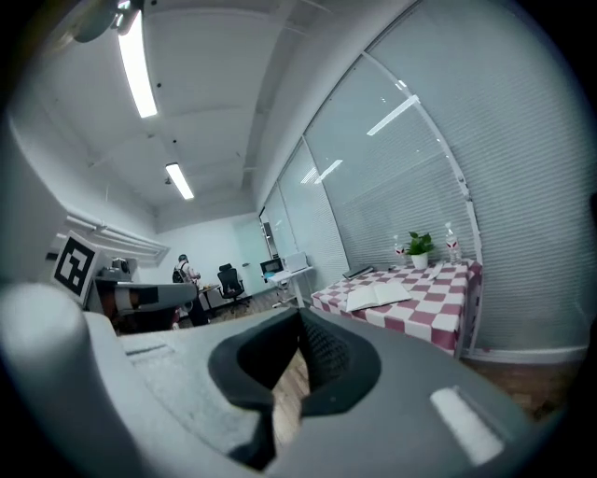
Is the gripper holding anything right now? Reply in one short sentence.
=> No, the gripper doesn't appear to be holding anything.
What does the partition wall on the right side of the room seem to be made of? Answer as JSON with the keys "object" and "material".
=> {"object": "partition wall", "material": "glass"}
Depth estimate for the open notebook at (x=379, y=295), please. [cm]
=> 60.5 cm.
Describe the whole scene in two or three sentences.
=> This is a wide-angle view of a bright, white office-like room with long ceiling lights and a glass partition along the right. A table with a checkered cover holds an open book, a potted plant and bottles. Farther back there are a black office chair, desks and a person standing on the left.
